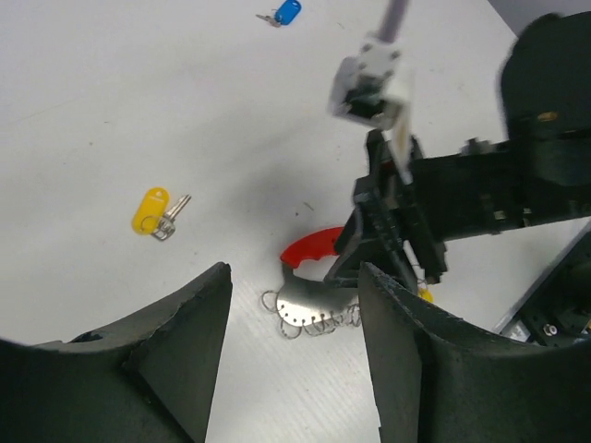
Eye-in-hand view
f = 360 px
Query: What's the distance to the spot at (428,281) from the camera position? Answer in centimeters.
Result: around 26 centimeters
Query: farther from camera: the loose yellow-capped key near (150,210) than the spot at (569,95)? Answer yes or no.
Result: yes
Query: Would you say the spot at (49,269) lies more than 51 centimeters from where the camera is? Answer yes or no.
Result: no
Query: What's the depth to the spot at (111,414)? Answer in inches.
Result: around 2 inches
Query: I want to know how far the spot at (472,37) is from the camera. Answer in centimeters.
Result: around 55 centimeters
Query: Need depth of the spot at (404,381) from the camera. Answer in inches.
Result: around 3 inches
